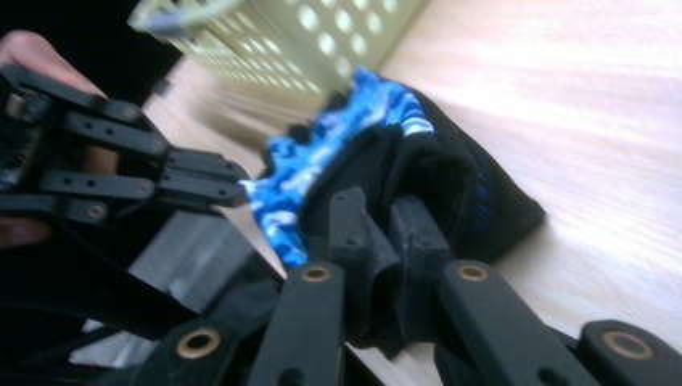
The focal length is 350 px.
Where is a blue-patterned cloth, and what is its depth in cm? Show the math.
Pixel: (382, 105)
Endpoints: (261, 226), (400, 86)
Span in pixels = sqrt((400 - 261)^2 + (226 - 86)^2) = 197 px
True span: about 7.5 cm
Distance = focal length * true span / span in pixels = 350 * 7.5 / 197 = 13.3 cm
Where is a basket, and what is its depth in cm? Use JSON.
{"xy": [282, 45], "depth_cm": 16.6}
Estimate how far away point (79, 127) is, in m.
0.17
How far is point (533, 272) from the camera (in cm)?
10.8
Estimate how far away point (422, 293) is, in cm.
7.4
